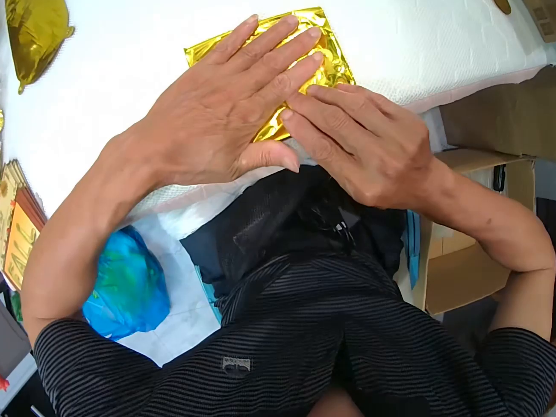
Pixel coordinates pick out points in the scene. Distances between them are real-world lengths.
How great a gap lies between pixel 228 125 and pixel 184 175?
53 millimetres

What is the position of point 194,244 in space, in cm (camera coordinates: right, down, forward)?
(-15.0, 6.5, 45.7)

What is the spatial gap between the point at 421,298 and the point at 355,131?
620 mm

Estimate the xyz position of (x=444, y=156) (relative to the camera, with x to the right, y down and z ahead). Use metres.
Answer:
(0.609, -0.187, 0.808)

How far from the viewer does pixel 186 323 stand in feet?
3.336

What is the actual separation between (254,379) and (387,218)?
360 millimetres

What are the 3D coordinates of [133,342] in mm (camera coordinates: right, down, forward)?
(-705, 670, 1041)

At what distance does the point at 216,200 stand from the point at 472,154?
36.08 inches

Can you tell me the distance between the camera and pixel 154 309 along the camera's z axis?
880 millimetres

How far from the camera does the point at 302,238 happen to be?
0.411 m

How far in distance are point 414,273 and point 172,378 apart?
1.970 ft

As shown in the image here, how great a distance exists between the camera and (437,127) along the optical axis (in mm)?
804

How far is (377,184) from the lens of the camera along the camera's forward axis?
17.9 cm

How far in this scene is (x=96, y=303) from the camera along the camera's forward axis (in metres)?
0.808

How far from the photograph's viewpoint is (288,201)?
1.354 feet

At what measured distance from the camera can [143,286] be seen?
83.8cm

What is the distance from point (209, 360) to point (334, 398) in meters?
0.127

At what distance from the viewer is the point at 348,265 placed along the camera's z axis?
355 mm
